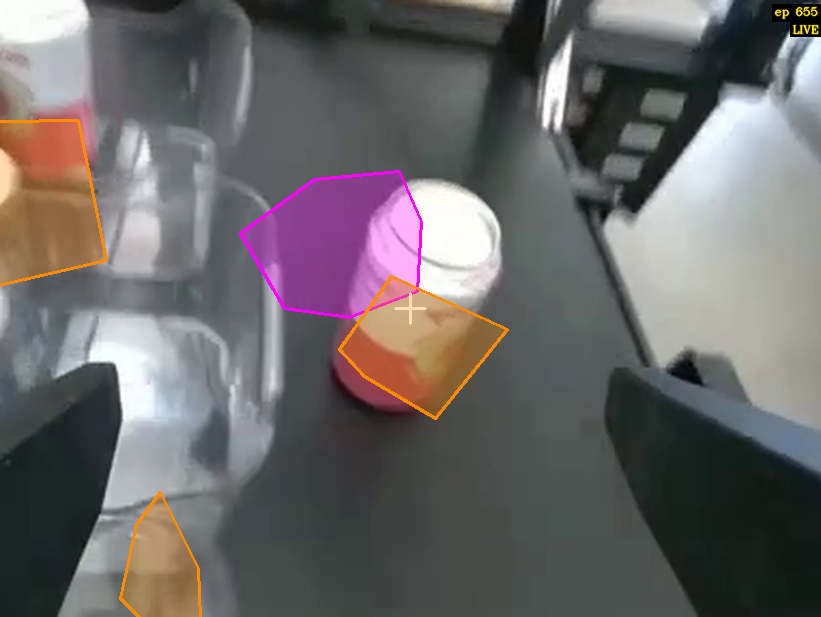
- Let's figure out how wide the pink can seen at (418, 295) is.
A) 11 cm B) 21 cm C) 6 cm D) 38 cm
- C) 6 cm
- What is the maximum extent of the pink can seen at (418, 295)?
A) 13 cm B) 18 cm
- A) 13 cm
